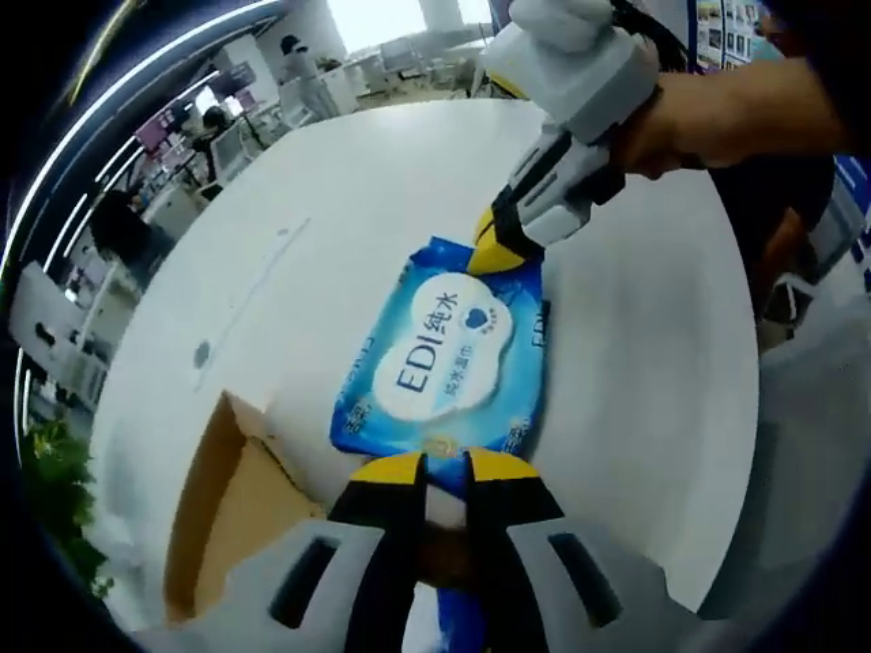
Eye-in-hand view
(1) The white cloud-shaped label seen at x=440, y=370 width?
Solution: 0.066 m
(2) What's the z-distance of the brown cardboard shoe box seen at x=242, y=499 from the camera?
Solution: 0.162 m
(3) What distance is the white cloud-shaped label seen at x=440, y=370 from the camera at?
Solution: 0.170 m
